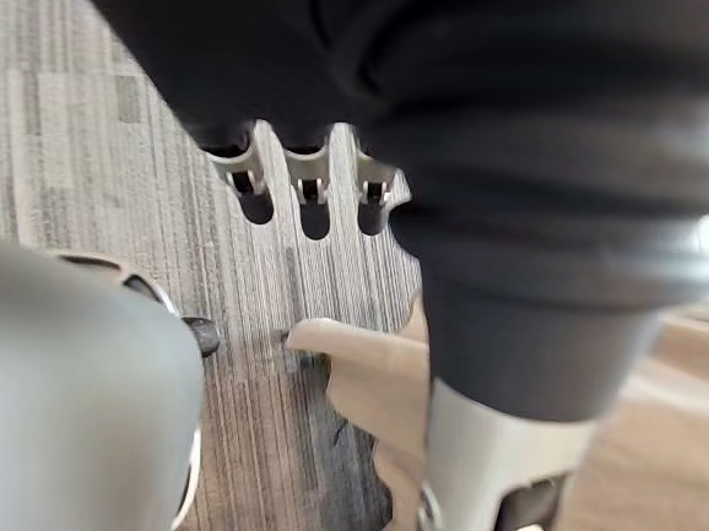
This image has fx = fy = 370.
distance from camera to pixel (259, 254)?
58.0 centimetres
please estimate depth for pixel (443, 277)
6.2 centimetres
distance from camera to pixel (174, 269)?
53.0 centimetres
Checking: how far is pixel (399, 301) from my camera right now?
66.3 centimetres
